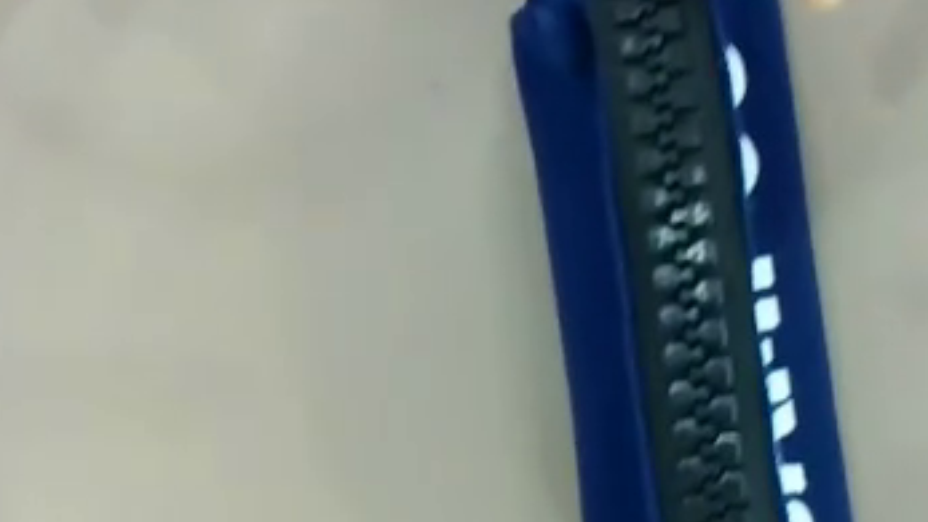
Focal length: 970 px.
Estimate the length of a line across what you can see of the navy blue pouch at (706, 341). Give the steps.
Physical span ≈ 7.4 cm
Edges: (566, 362), (823, 325)
Apparent span = √((823 − 566)² + (362 − 325)²) = 260 px
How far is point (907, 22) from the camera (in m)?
0.263
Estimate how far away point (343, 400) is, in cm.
30.7
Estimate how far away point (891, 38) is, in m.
0.264
